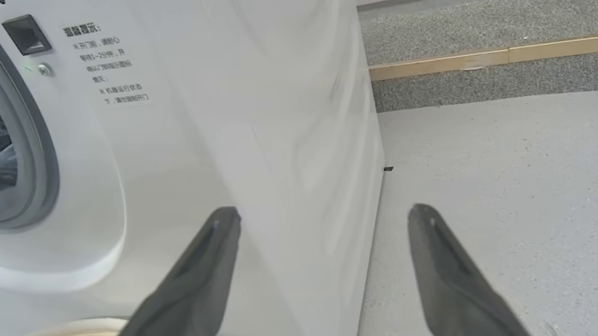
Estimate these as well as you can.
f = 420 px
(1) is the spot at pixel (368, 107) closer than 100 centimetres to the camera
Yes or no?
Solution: yes
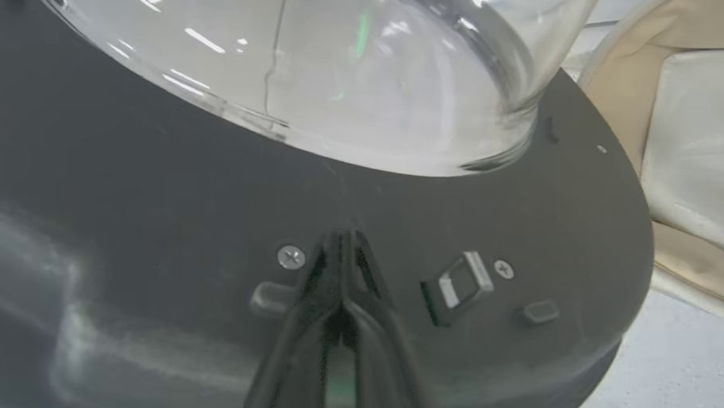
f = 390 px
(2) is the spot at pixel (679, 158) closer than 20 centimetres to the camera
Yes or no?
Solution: no
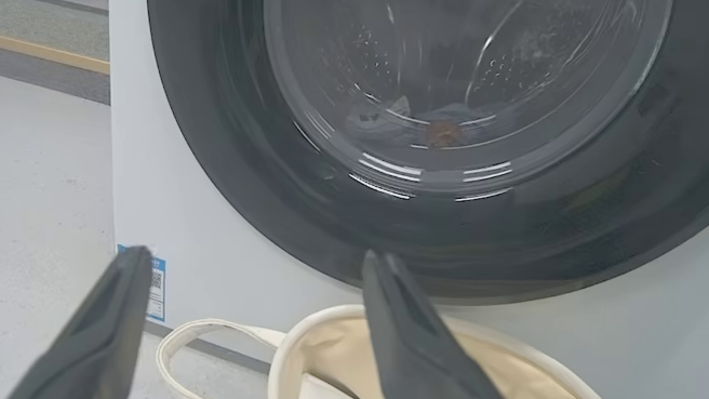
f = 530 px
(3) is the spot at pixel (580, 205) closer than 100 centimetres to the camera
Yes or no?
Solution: yes
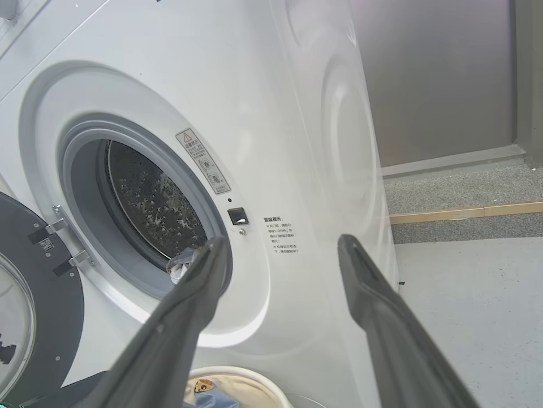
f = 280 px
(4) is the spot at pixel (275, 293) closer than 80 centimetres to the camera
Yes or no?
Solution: yes
